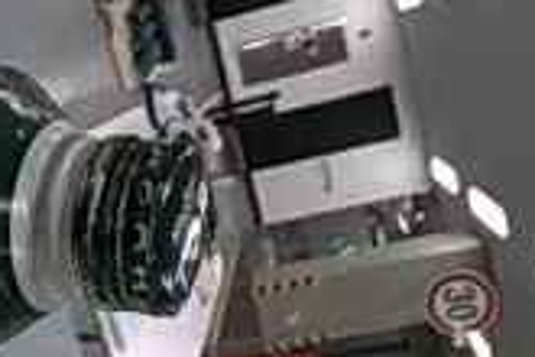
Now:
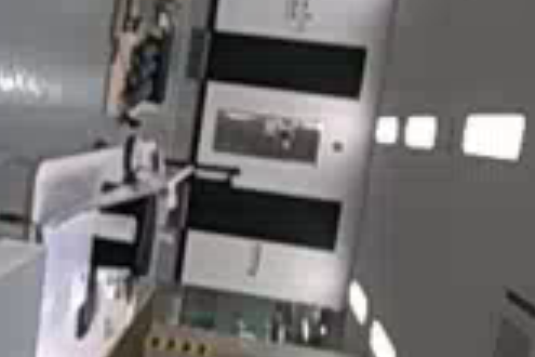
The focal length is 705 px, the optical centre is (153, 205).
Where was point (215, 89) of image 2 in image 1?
[224, 27]
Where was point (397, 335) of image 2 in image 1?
[499, 193]
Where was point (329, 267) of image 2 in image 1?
[402, 154]
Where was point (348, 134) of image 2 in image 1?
[371, 17]
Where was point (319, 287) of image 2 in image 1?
[399, 176]
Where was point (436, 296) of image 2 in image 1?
[523, 138]
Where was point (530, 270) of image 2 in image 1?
out of view
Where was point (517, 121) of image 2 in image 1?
out of view
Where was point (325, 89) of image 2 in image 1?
out of view
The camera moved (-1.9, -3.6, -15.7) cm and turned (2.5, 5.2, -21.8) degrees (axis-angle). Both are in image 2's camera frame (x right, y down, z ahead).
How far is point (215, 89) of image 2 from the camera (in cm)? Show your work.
Same point in image 1: (224, 27)
Lens distortion: small
With the camera's turn undone = (224, 27) rotated by (-2.5, -5.2, 21.8) degrees = (215, 86)
Disparity in y = 86 - 89 = -3 px, too small to triangulate
Depth by eye ≈ 1083.6 cm
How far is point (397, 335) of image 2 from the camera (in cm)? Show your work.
Same point in image 1: (499, 193)
Lens distortion: small
With the camera's turn undone = (499, 193) rotated by (-2.5, -5.2, 21.8) degrees = (400, 336)
Disparity in x = 400 - 397 = 3 px, too small to triangulate
Depth by eye ≈ 727.5 cm
